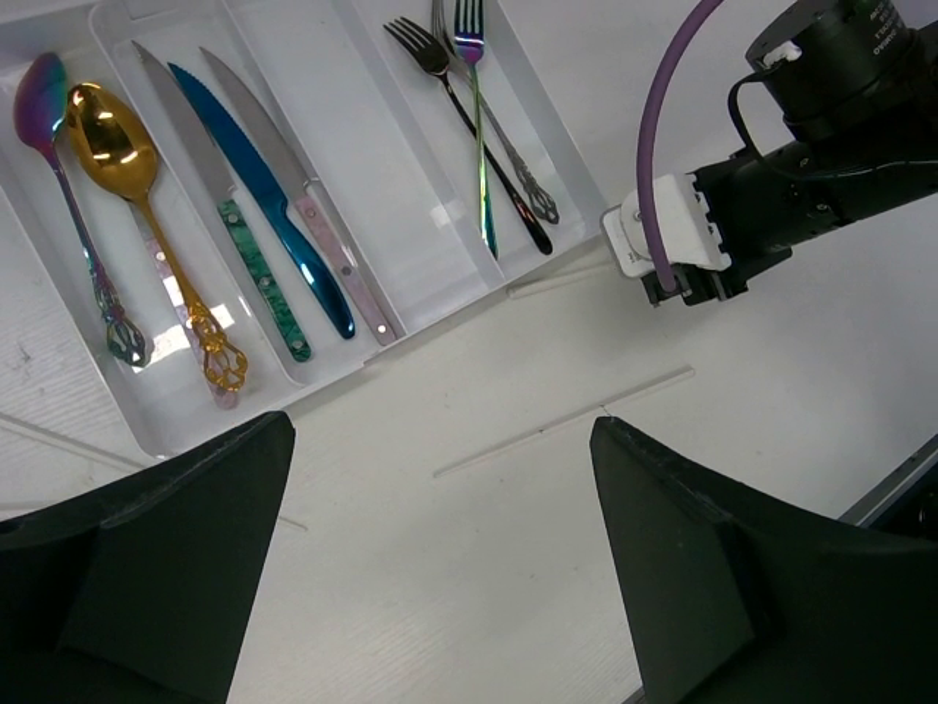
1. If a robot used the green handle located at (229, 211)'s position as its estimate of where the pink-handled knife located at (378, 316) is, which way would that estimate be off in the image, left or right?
left
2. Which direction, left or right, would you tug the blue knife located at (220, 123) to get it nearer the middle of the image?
right
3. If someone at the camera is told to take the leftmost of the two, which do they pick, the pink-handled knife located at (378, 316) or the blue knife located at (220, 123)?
the blue knife
